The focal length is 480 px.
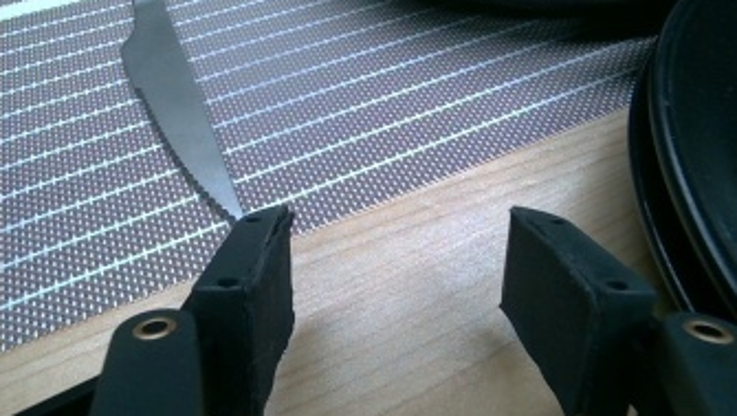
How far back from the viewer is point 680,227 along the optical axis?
9.4 centimetres

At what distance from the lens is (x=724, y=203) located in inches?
4.04

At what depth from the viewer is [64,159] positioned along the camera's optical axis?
0.145 metres

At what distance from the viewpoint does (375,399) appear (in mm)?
103

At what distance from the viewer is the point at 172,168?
0.142m

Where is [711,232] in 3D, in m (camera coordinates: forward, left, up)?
(0.084, -0.059, -0.004)

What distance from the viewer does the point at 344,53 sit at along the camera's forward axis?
6.81 inches

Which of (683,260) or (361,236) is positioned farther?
(361,236)

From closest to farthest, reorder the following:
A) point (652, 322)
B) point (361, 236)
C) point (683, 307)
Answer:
point (652, 322), point (683, 307), point (361, 236)

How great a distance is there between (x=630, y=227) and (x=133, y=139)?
0.148 metres

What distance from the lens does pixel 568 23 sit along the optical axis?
0.183 metres

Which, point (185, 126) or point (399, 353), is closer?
point (399, 353)

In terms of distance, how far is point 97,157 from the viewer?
145mm

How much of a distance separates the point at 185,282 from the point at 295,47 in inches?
3.86

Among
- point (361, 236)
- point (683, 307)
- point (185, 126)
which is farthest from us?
point (185, 126)

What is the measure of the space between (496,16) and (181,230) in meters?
0.139

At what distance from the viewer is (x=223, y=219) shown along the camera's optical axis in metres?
0.131

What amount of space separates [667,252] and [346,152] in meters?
0.086

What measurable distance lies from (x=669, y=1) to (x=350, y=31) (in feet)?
0.344

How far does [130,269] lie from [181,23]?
0.110 metres

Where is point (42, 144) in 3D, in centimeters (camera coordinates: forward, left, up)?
(14.9, 10.4, 2.0)

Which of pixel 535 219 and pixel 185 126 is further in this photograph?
pixel 185 126

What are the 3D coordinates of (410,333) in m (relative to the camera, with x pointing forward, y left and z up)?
(0.112, -0.010, -0.029)
